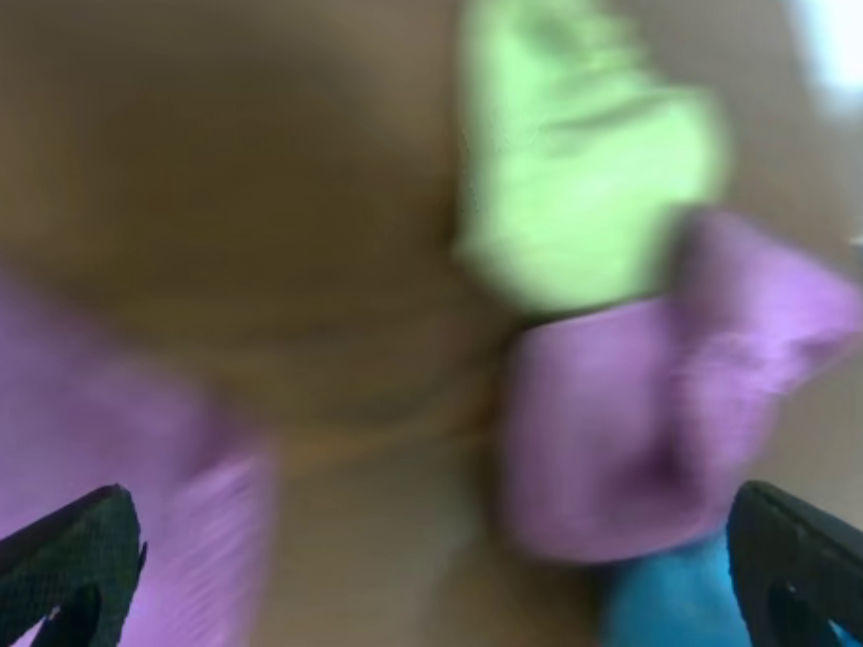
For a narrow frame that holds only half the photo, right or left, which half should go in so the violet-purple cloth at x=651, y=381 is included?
Right
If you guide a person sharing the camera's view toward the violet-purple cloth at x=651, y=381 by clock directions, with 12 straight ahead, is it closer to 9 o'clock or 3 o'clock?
3 o'clock
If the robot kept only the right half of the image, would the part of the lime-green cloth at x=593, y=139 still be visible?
Yes
